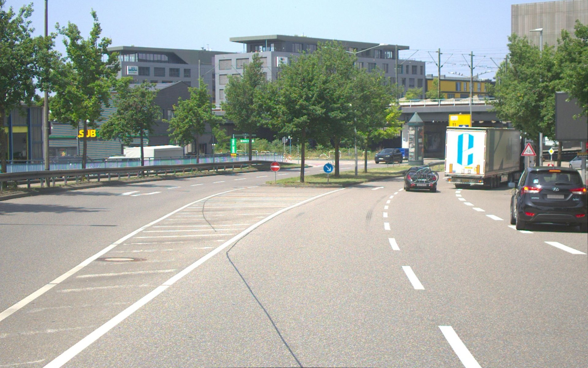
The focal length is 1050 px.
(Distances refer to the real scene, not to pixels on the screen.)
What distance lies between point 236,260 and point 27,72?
27.2m

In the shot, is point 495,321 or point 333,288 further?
point 333,288

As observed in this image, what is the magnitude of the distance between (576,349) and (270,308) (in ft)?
11.7

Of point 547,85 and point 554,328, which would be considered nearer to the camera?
point 554,328

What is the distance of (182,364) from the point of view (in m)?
8.15

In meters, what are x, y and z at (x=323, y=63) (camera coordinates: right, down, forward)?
(1.86, -6.82, 61.96)

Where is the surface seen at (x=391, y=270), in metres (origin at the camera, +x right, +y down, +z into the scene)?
(1.47, 1.31, 15.41)

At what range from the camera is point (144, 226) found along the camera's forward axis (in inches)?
947

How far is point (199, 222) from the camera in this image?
2616 cm

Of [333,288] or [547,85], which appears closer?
[333,288]

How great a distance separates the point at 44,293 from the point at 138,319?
2.23 m

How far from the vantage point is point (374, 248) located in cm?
1929

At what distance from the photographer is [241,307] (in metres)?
11.3

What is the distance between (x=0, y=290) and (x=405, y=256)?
24.7 feet

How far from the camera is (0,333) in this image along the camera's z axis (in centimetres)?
932

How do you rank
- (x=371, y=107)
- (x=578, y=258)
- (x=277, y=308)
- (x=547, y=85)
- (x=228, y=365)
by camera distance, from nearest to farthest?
(x=228, y=365)
(x=277, y=308)
(x=578, y=258)
(x=547, y=85)
(x=371, y=107)

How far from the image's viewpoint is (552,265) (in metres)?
16.6

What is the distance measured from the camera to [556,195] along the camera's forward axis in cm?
2487

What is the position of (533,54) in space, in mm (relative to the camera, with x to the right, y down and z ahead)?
(11629, -6012, 50600)

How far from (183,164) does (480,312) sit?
59074mm

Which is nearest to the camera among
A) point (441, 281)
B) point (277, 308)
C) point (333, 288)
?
point (277, 308)

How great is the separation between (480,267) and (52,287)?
669 cm

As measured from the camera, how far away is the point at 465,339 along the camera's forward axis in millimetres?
9388
